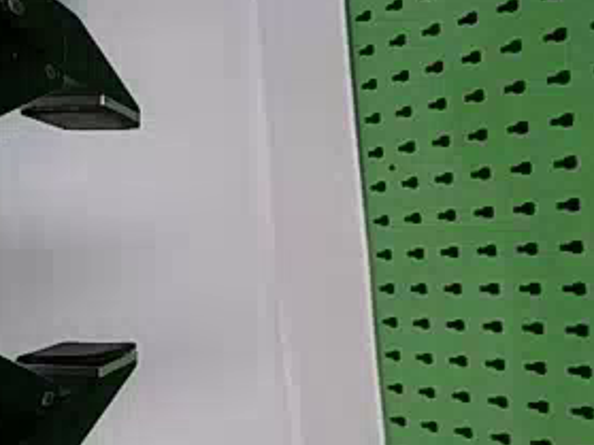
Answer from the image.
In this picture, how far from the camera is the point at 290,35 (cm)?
56.4 cm
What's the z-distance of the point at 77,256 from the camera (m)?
0.343 m
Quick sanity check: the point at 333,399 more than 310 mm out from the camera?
yes
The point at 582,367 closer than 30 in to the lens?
yes
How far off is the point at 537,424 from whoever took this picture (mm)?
544 mm
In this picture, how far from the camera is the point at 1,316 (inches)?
11.9 in
